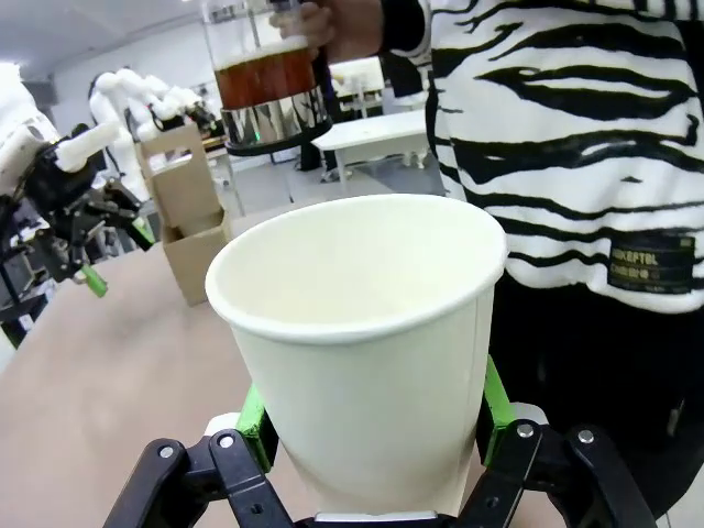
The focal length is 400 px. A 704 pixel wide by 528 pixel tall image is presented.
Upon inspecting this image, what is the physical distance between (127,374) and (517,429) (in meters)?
0.43

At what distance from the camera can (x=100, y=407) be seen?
349 millimetres

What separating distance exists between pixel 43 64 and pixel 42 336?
5.79m

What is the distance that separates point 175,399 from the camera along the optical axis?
351 millimetres

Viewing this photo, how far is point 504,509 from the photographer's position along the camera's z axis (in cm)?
7.1

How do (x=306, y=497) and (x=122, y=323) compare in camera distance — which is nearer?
(x=306, y=497)

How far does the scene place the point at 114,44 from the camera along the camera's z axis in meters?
4.58

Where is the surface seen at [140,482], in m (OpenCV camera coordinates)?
(-0.052, 0.051, 0.079)

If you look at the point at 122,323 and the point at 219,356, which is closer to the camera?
the point at 219,356

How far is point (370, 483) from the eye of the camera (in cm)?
10.0

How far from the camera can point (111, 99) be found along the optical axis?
1660mm

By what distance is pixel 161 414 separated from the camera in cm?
33.4

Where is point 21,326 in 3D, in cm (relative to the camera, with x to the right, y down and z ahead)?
(-170.6, 27.1, 155.3)

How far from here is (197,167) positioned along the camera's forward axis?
525 millimetres

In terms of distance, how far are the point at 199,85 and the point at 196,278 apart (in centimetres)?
593.1

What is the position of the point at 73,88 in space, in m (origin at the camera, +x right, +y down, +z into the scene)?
(-4.243, -2.819, 4.579)

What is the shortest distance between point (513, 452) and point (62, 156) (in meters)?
0.41

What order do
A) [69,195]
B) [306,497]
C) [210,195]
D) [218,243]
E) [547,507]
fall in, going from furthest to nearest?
[210,195] → [218,243] → [69,195] → [306,497] → [547,507]

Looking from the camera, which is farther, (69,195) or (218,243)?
(218,243)

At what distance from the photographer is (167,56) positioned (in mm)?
4959

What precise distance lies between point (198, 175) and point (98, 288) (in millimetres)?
227

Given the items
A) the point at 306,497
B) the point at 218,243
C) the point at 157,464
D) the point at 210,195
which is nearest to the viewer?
the point at 157,464

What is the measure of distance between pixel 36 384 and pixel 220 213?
36.6 cm
